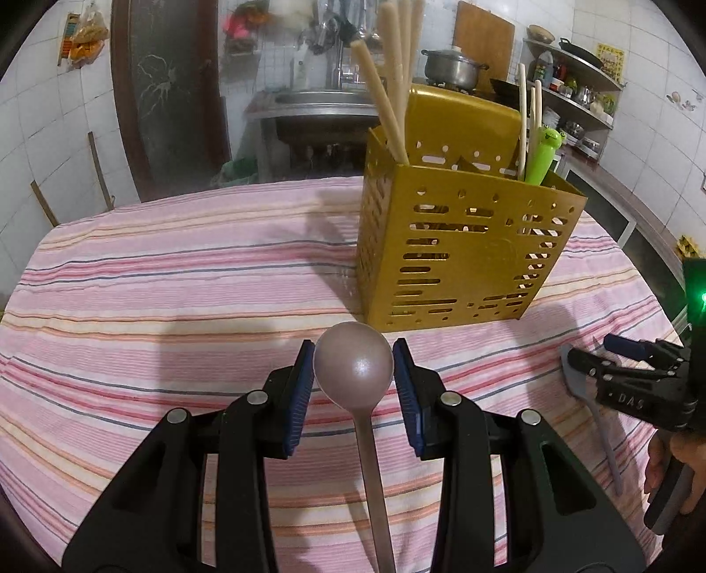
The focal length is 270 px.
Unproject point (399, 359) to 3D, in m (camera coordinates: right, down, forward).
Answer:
(0.019, 0.032, 0.107)

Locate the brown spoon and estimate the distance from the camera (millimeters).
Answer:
(354, 368), 109 millimeters

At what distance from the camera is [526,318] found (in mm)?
219

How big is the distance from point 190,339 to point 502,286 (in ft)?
0.79

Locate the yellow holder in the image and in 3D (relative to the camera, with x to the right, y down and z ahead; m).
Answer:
(459, 247), at (0.063, -0.020, 0.152)

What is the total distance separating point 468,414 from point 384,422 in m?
0.10

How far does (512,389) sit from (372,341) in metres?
0.14

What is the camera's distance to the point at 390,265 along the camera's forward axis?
15.7 cm

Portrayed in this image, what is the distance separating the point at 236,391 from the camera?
159 millimetres

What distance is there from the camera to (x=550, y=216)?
14.1 cm

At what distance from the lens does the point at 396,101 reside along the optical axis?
0.288ft

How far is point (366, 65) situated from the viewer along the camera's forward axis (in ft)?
0.22

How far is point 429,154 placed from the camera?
0.599ft

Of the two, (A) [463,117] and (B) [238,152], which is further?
(B) [238,152]

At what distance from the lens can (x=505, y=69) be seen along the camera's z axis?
3.603 ft

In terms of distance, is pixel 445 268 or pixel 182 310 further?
pixel 182 310

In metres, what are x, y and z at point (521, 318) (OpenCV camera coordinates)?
(0.158, 0.035, 0.219)

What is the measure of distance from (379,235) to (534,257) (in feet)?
0.39

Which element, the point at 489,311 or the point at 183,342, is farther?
the point at 489,311
